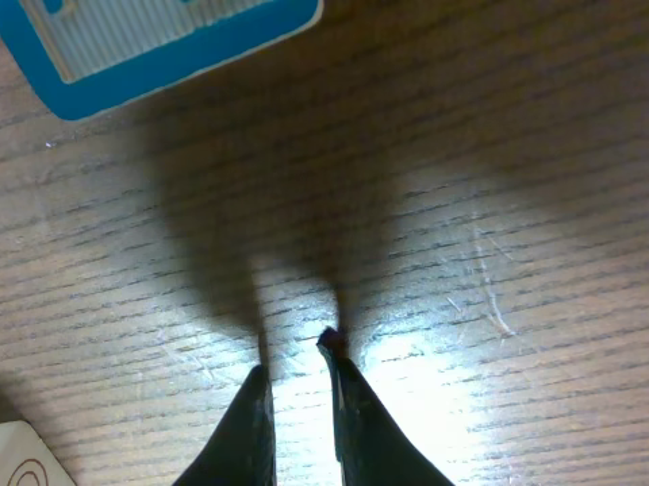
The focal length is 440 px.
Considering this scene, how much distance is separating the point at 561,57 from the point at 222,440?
0.256ft

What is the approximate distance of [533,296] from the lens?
0.295ft

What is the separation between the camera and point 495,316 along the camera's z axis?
92 mm

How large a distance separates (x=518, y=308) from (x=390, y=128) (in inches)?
1.81

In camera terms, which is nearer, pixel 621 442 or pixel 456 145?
pixel 456 145

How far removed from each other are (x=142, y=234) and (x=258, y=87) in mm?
36

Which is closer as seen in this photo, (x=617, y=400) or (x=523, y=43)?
(x=523, y=43)

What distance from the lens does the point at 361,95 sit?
7.2cm

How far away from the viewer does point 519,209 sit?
81mm

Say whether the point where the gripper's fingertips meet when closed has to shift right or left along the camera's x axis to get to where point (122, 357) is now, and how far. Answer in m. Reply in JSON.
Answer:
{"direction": "left", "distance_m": 0.038}

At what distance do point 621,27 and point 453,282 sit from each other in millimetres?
48

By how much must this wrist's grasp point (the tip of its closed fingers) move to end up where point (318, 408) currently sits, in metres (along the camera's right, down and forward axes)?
(0.006, 0.005, 0.009)

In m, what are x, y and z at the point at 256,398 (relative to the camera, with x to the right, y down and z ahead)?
(-0.012, 0.028, 0.077)

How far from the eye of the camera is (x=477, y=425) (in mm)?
106

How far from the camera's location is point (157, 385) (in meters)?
0.100

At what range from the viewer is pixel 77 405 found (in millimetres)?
103

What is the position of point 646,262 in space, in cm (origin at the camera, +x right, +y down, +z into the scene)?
(6.0, 0.4, 8.7)

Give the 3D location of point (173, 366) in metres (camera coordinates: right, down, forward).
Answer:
(-0.035, 0.028, 0.098)

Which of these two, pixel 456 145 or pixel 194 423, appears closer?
pixel 456 145

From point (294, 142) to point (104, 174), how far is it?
3.5cm

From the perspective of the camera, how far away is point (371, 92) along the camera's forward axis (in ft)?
0.235

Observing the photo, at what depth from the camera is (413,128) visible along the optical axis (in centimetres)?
7.4

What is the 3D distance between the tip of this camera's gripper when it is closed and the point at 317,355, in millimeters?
11

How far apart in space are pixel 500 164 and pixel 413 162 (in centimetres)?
1.5

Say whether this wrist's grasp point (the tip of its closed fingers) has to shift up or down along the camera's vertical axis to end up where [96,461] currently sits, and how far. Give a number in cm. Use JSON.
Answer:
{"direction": "down", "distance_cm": 2.4}
